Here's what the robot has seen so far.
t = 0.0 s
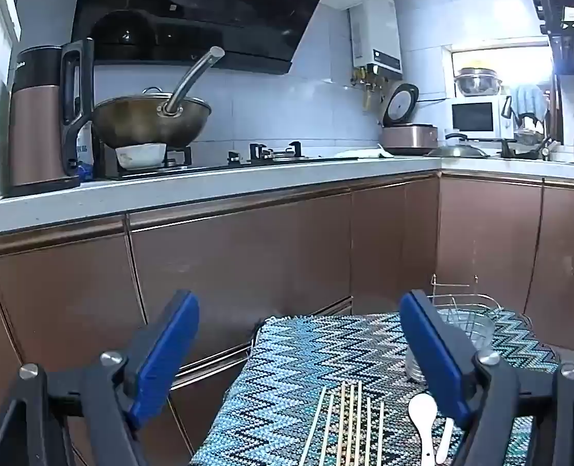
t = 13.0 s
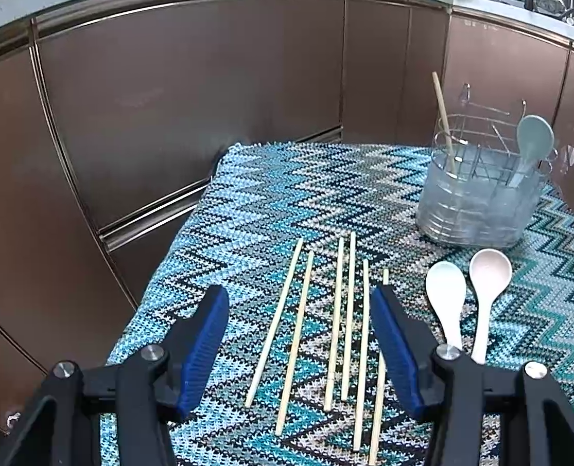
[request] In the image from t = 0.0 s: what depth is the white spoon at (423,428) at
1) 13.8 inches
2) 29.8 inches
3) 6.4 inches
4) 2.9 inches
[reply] 1
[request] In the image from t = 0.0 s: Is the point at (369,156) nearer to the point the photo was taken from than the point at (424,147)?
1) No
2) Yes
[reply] 2
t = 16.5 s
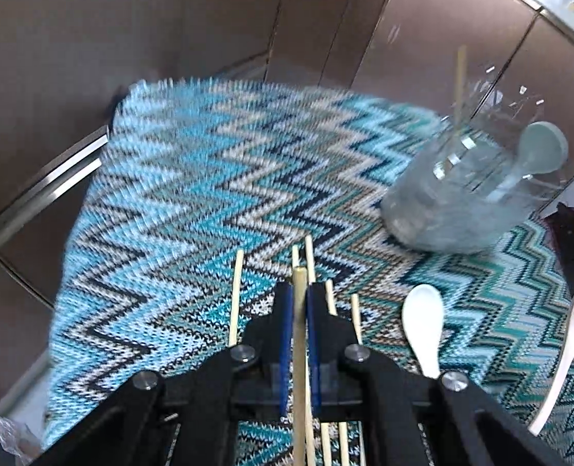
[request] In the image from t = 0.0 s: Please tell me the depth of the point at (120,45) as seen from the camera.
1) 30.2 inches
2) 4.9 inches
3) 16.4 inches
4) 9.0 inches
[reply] 1
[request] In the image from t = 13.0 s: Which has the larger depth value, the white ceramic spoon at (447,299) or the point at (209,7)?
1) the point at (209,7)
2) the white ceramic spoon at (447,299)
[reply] 1
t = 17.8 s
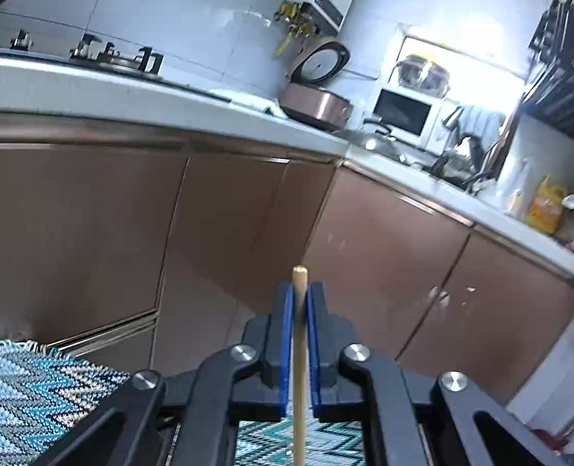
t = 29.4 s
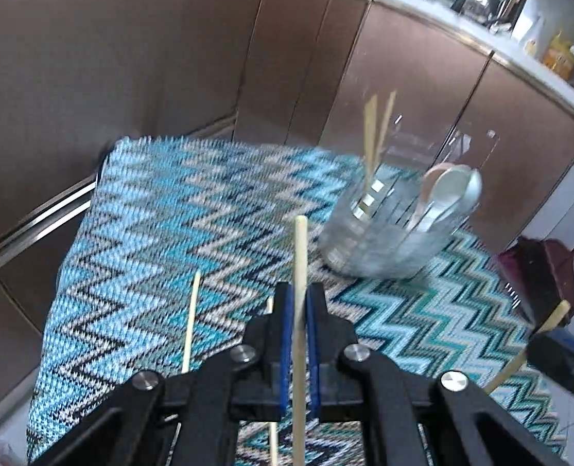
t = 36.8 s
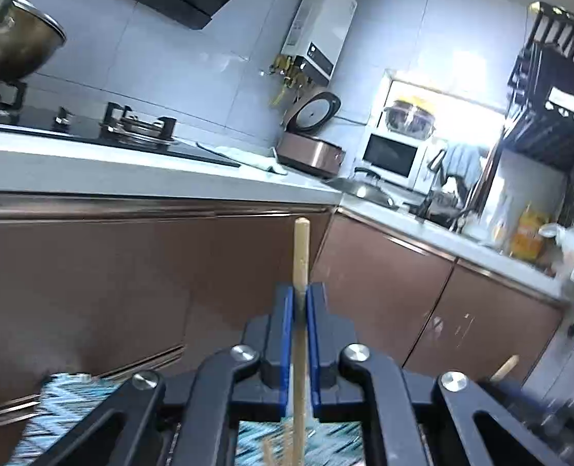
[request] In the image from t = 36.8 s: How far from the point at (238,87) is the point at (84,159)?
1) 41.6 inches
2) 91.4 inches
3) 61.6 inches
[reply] 1
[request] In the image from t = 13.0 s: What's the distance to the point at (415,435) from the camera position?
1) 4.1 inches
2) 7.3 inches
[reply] 2
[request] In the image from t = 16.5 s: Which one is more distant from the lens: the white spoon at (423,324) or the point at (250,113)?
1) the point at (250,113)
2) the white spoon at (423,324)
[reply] 1
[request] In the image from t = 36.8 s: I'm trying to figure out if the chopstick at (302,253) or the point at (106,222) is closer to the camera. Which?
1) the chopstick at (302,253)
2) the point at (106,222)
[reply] 1
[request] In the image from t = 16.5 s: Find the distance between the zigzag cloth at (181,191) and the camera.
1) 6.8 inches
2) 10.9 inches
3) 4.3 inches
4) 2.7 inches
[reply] 2
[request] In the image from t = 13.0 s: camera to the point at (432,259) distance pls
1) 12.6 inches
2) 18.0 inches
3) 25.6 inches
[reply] 1
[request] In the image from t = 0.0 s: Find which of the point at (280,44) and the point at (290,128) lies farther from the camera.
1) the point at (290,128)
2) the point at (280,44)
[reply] 1
